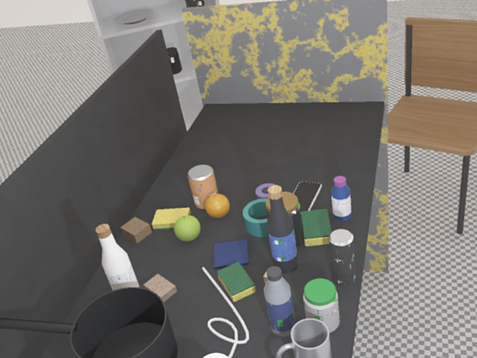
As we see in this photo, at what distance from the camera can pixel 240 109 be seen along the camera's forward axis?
2038mm

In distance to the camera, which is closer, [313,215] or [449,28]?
[313,215]

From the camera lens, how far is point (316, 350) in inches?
39.49

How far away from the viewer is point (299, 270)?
131.2 centimetres

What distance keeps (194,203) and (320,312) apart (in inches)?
23.42

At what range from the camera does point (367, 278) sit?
237.7 centimetres

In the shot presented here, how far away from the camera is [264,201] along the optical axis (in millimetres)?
1477

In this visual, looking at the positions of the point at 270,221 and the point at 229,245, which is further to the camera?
the point at 229,245

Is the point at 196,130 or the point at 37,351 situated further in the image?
the point at 196,130

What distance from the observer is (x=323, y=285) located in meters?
1.125

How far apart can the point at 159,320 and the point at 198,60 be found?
1.096 m

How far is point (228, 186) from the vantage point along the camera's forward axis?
64.79 inches

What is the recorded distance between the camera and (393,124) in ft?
8.202

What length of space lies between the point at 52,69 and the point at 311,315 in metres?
4.601

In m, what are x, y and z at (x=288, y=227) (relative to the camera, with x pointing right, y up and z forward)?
(0.114, -0.111, 1.238)

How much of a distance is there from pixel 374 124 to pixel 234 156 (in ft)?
1.553

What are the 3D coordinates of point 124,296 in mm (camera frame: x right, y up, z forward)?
(-253, -259, 1205)

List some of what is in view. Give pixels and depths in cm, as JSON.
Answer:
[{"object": "sponge", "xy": [316, 227], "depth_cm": 138.4}]
